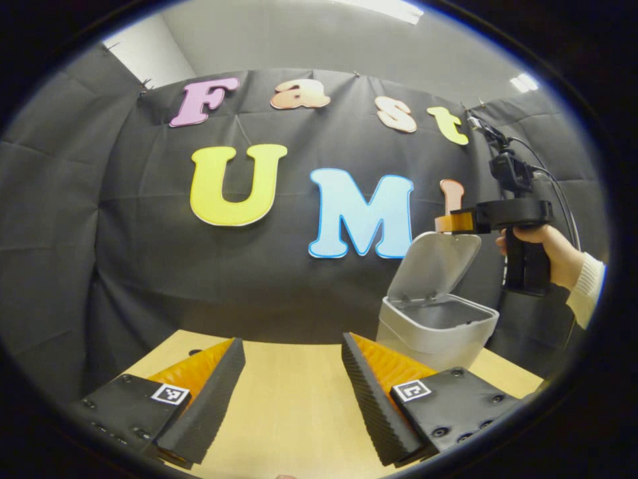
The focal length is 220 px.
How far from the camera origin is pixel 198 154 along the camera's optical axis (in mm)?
649

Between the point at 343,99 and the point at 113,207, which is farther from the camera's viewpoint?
the point at 343,99

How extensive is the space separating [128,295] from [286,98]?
119.0 centimetres

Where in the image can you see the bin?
(436,329)

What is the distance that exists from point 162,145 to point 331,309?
3.340ft

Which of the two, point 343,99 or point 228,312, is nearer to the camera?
point 228,312

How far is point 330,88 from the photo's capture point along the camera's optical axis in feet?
2.533

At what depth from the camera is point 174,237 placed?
0.627 m

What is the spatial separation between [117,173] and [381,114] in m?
1.244

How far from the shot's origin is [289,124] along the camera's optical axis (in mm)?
732

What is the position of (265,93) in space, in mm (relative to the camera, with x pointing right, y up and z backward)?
(-207, 753, -725)

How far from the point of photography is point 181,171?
25.38 inches

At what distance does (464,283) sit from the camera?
32.01 inches

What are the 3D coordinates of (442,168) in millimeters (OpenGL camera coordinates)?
(590, 370, -822)

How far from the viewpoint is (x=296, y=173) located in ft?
2.330

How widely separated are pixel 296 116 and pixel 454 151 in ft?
2.637

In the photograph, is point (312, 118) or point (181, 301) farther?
point (312, 118)

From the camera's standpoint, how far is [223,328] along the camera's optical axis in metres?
0.650
